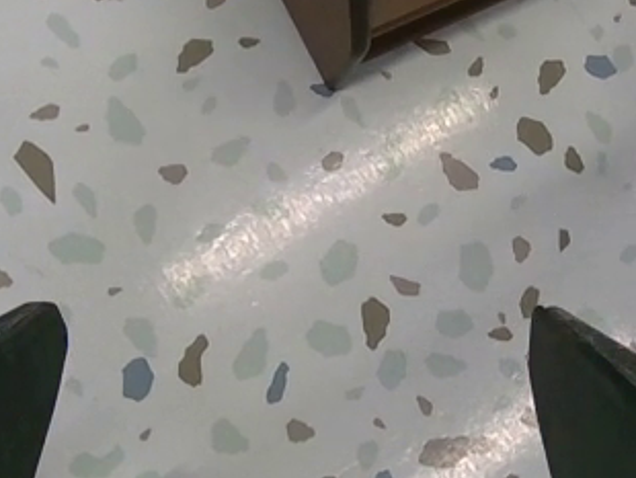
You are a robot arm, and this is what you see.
[request] How much more distant than the surface at (581, 343) is the surface at (386, 195)? (in centimeters)
[reply] Roughly 21.8 cm.
[request] camera to the surface at (481, 200) distance pls
(in centimeters)
[reply] Roughly 34.4 cm.
[request] Estimate how far from the lens the surface at (477, 78) is. (in centimeters)
[reply] Roughly 35.3 cm.
[request] Estimate how far from the lens the surface at (177, 239) is. (in centimeters)
[reply] Roughly 32.1 cm.
[request] Looking at this photo, what's the depth of the surface at (345, 409)? (in centimeters)
[reply] Roughly 32.1 cm.
